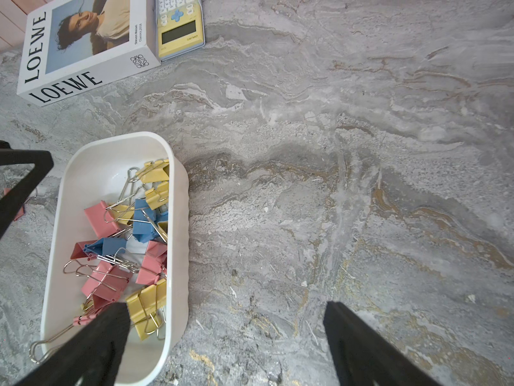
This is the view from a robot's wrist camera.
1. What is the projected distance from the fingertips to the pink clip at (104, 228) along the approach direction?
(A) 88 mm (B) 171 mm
(B)
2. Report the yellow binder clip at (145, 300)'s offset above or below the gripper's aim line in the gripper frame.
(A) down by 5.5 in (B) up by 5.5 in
(A)
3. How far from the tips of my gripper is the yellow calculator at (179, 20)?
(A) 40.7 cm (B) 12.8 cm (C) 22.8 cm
(A)
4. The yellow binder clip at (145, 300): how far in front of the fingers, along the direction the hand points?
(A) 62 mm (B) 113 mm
(B)
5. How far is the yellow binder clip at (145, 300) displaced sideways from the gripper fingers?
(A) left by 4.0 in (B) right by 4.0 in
(A)
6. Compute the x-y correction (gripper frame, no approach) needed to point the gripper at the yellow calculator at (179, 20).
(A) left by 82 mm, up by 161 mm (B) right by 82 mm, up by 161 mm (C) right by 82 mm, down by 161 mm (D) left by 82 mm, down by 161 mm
(A)
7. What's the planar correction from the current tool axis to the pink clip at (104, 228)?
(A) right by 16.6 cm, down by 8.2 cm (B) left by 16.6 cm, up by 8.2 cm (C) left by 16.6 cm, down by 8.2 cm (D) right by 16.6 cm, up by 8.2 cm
(C)
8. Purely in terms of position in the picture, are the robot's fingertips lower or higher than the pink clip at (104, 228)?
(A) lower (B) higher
(A)
